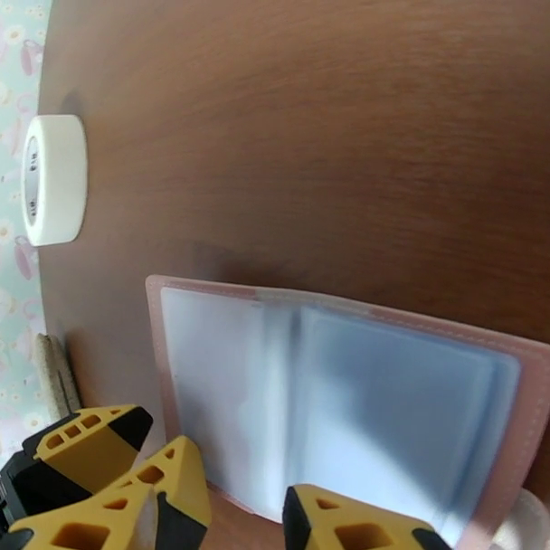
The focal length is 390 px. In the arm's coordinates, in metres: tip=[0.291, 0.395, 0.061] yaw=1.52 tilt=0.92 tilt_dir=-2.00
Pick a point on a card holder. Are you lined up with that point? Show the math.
Card holder: pixel (336, 393)
Where the gripper would land, going straight down: (337, 437)
Error right in the picture ≈ -0.002 m
Error up in the picture ≈ 0.015 m
Picture right, in the arm's axes = (cos(yaw), sin(yaw)) = (cos(1.52), sin(1.52)) = (0.051, 0.999)
Picture up, in the arm's axes = (-sin(yaw), cos(yaw)) = (-0.999, 0.051)
Move = error right · picture right + error up · picture up = -0.002 · (0.051, 0.999) + 0.015 · (-0.999, 0.051) = (-0.015, -0.001) m
Goal = tip + move = (0.291, 0.395) + (-0.015, -0.001) = (0.276, 0.394) m
Length of the move = √((-0.015)² + (-0.001)²) = 0.015 m
Lined up (within 0.02 m)? 0.015 < 0.02, so yes
